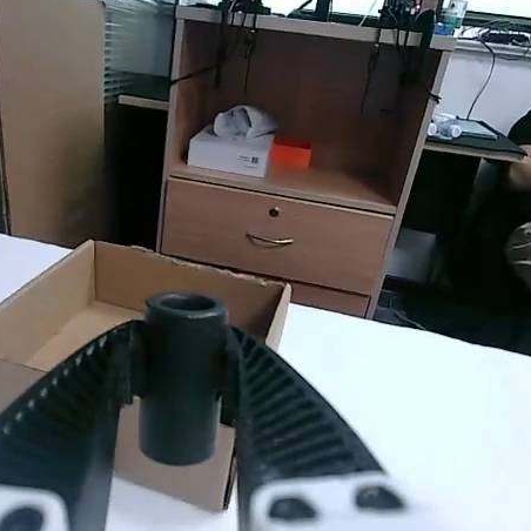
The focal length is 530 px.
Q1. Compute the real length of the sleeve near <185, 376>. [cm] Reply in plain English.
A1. The estimated length of the sleeve near <185, 376> is 4.3 centimeters.

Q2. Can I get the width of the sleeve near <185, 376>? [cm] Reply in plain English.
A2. The physical width of the sleeve near <185, 376> comes out to 1.9 centimeters.

